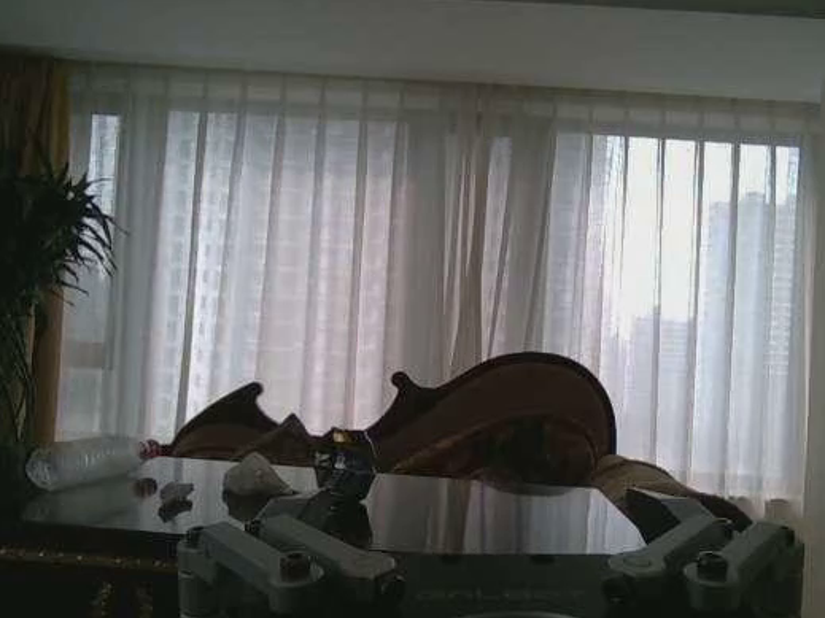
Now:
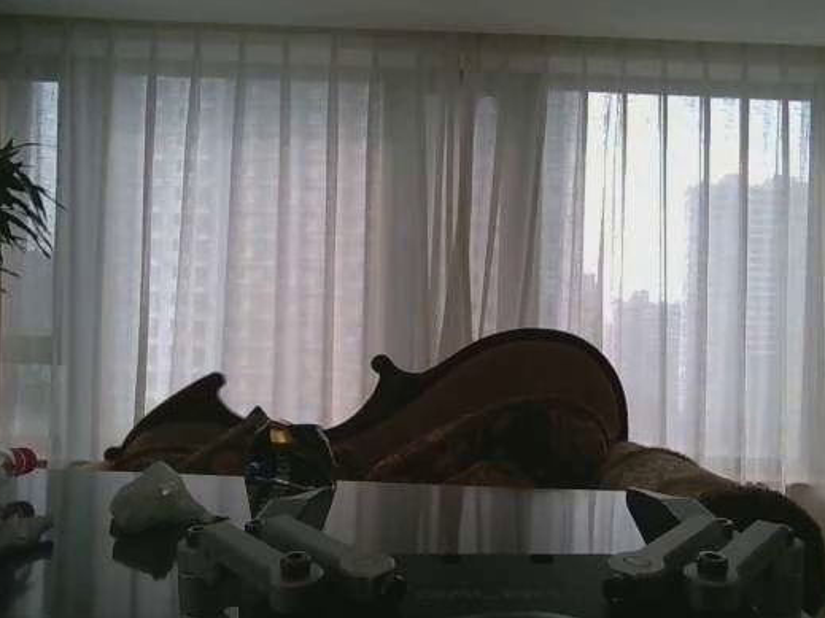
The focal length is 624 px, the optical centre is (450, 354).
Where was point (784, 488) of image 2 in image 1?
[764, 503]
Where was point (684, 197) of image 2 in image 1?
[679, 233]
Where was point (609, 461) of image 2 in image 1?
[595, 471]
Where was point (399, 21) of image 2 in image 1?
[425, 72]
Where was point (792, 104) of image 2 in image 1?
[779, 151]
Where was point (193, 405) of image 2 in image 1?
[234, 410]
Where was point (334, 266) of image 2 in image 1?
[359, 287]
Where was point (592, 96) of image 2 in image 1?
[597, 139]
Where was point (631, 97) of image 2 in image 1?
[633, 141]
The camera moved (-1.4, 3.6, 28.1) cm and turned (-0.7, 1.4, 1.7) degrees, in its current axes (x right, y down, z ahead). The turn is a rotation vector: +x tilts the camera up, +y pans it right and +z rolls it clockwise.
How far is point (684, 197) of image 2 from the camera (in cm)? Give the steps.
Same point in image 1: (679, 233)
Lens distortion: small
Without the rotation = (679, 233) rotated by (0.7, -1.4, -1.7) degrees = (659, 220)
Disparity in x = 659 - 684 = -25 px
Pixels from centre = 659 - 450 = 209 px
Depth = (focal length × move right - pixels from centre × move ahead) / disparity = (624 × (-1.4) - 209 × 28.1) / (-25) = (-873.6 - 5872.9) / (-25) = -6746.5 / (-25) = 269.9 cm
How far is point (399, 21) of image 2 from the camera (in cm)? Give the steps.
Same point in image 1: (425, 72)
Lens distortion: small
Without the rotation = (425, 72) rotated by (0.7, -1.4, -1.7) degrees = (401, 63)
Disparity in y = 63 - 21 = 42 px
Pixels from centre = 63 - 354 = -291 px
Depth = (focal length × move down - pixels from centre × move ahead) / disparity = (624 × 3.6 - (-291) × 28.1) / 42 = (2246.4 - (-8177.1)) / 42 = 10423.5 / 42 = 248.2 cm
